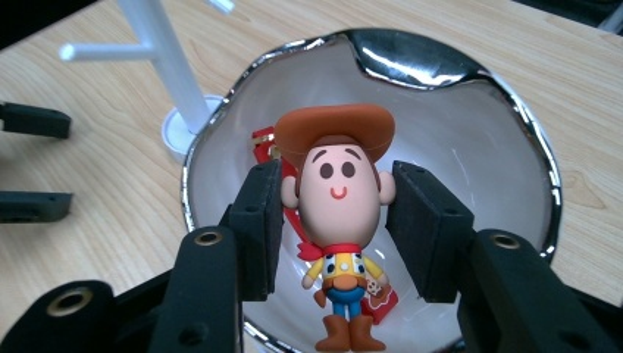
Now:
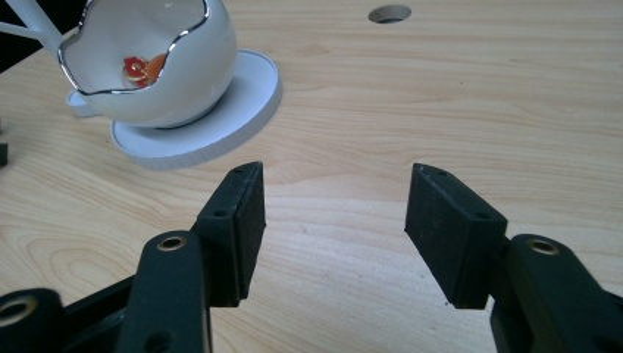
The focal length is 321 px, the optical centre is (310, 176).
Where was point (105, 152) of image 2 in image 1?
hidden
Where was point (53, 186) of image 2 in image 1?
hidden
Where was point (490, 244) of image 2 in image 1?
on the gripper
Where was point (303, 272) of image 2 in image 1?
out of view
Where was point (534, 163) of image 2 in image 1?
out of view
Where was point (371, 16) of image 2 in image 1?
out of view
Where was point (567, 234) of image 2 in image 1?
out of view
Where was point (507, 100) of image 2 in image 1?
out of view
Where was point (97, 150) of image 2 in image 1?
hidden
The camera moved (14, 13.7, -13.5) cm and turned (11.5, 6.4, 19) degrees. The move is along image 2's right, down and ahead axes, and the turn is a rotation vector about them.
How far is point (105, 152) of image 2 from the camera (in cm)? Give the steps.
In image 1: hidden, so can't triangulate
Estimated depth ~ 30.3 cm
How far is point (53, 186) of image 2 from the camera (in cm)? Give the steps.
In image 1: hidden, so can't triangulate
Estimated depth ~ 28.5 cm
